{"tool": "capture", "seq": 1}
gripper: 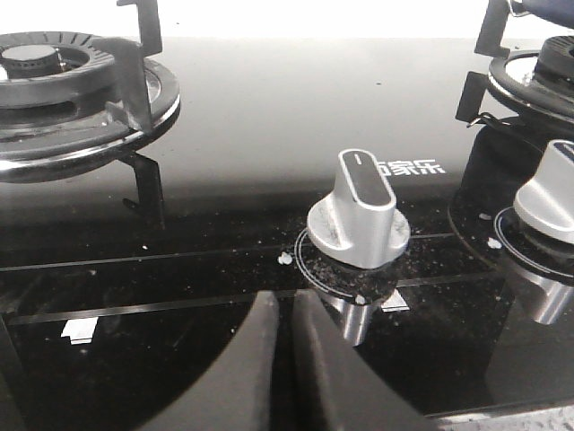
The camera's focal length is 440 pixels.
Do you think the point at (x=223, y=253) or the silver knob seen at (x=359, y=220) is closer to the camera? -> the silver knob seen at (x=359, y=220)
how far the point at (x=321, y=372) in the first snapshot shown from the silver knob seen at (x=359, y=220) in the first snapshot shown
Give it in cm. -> roughly 9.7 cm
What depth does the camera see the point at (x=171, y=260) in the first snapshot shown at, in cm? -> roughly 20.0 cm
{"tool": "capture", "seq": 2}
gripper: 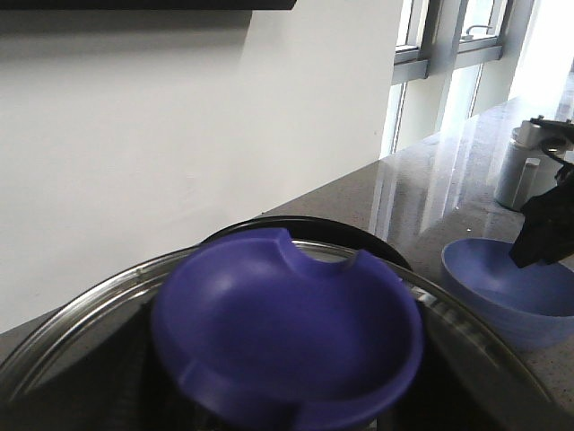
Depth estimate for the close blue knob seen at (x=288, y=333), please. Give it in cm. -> roughly 10.5 cm
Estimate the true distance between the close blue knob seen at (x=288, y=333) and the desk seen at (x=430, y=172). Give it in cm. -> roughly 81.0 cm
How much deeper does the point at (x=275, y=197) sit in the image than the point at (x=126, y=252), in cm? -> roughly 17.9 cm
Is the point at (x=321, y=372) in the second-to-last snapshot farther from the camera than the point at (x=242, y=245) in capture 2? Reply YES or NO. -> NO
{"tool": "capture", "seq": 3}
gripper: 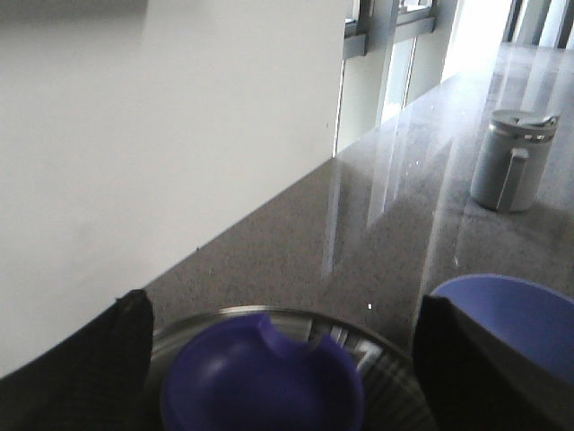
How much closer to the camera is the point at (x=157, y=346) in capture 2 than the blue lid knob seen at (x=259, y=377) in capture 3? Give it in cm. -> 10.1 cm
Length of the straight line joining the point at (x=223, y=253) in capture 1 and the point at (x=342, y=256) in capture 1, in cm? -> roughly 5.8 cm
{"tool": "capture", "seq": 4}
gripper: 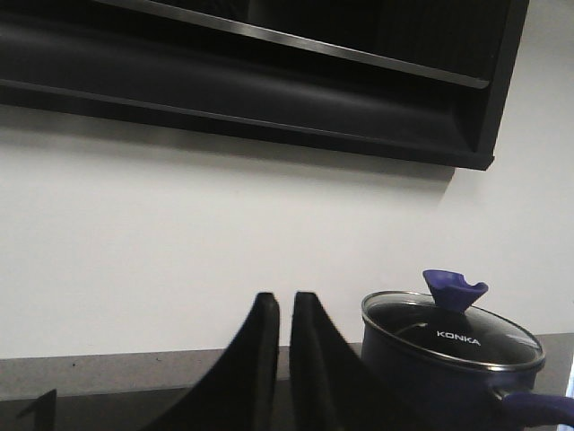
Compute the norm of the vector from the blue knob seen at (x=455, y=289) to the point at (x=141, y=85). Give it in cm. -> roughly 37.4 cm
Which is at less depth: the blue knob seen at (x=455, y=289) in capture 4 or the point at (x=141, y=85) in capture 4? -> the blue knob seen at (x=455, y=289) in capture 4
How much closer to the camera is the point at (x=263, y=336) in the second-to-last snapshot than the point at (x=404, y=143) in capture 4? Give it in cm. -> 40.2 cm
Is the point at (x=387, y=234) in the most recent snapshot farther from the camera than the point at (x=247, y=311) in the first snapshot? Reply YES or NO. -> YES
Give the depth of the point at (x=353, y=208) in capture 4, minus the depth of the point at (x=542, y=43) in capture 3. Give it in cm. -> -126.3 cm
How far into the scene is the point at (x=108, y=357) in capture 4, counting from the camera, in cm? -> roughly 56.6 cm
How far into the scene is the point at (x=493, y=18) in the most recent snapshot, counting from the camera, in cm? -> roughly 62.8 cm
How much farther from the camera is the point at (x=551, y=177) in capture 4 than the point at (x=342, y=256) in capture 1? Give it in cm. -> 61.0 cm
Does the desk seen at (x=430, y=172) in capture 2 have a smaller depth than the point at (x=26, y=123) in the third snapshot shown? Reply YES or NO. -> NO
